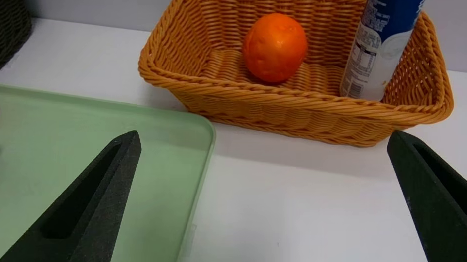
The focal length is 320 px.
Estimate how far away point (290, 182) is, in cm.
33.1
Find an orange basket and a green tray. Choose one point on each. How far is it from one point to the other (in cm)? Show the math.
Orange basket: at (191, 62), depth ≈ 39.9 cm
Green tray: at (52, 129), depth ≈ 36.5 cm
Gap in the image plane ≈ 17.6 cm
Depth gap = 39.9 - 36.5 = 3.4 cm
Distance = sqrt(gap in the image plane^2 + depth gap^2) = sqrt(17.6^2 + 3.4^2) = 17.9 cm
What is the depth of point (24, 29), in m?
0.457
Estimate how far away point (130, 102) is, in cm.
39.7
